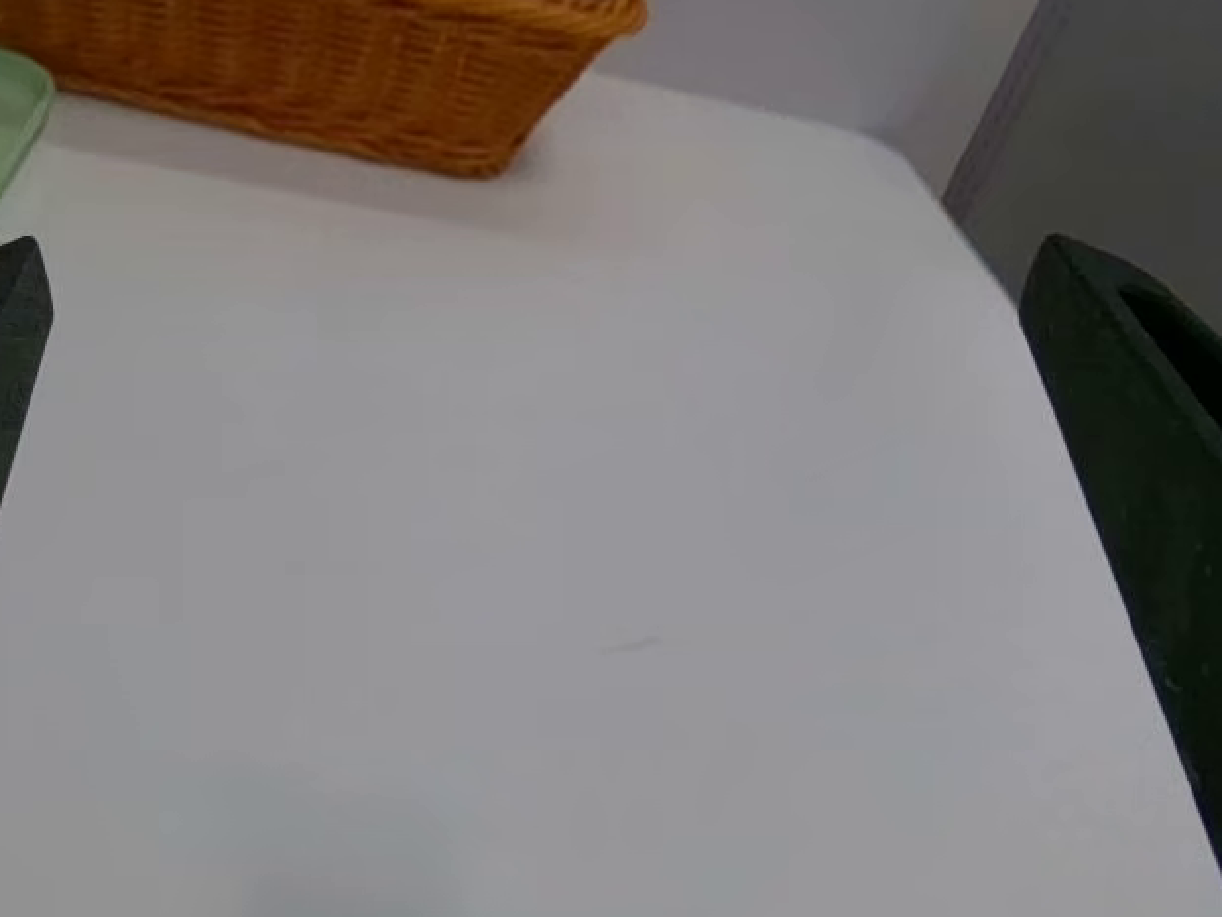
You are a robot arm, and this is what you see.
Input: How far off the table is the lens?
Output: ~218 mm
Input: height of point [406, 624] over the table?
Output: ~0 mm
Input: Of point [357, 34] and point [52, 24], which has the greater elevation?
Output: point [357, 34]
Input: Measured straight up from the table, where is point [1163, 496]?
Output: ~170 mm
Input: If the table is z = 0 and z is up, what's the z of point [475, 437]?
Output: ~0 mm
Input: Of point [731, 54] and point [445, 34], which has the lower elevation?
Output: point [731, 54]
